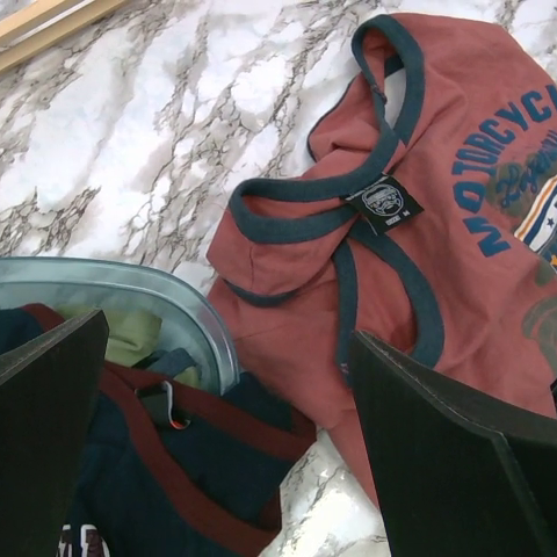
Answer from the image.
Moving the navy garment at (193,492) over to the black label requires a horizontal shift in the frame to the right.
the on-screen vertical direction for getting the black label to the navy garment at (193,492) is down
